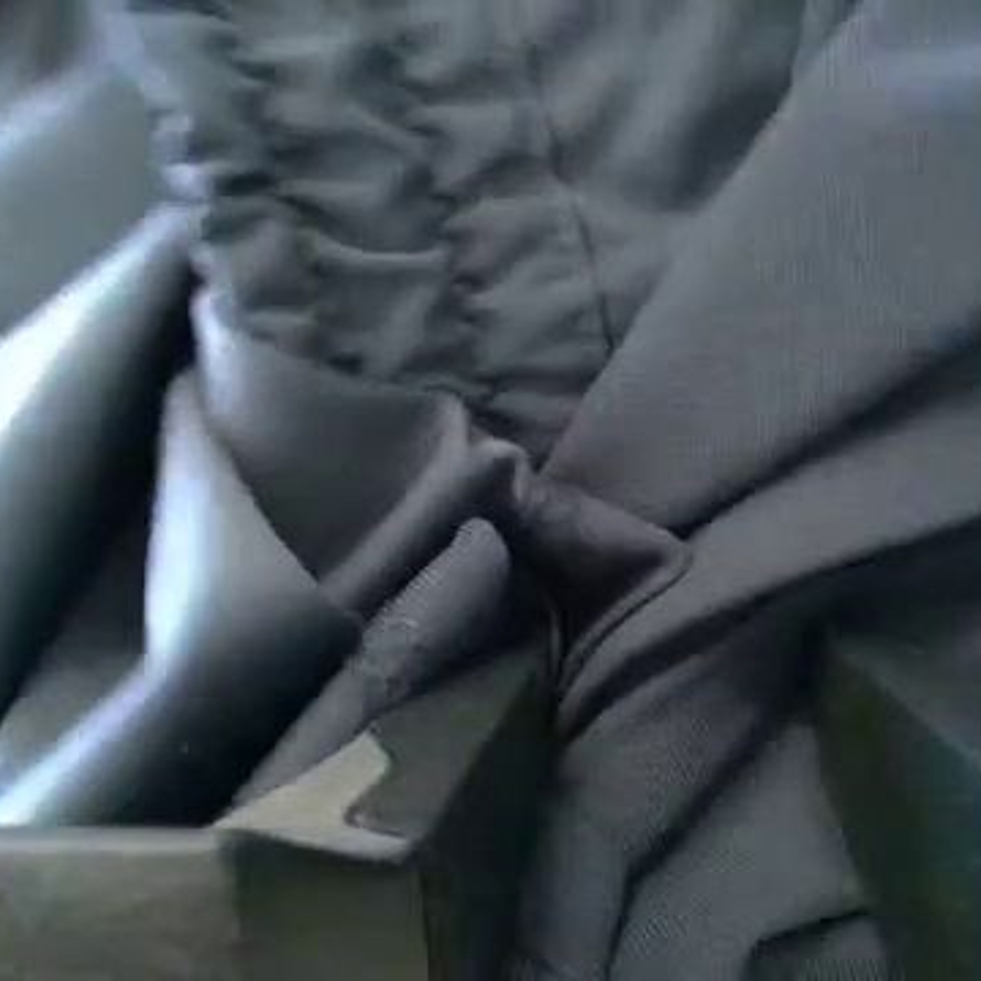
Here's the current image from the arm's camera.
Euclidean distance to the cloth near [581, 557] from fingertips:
2.2cm.
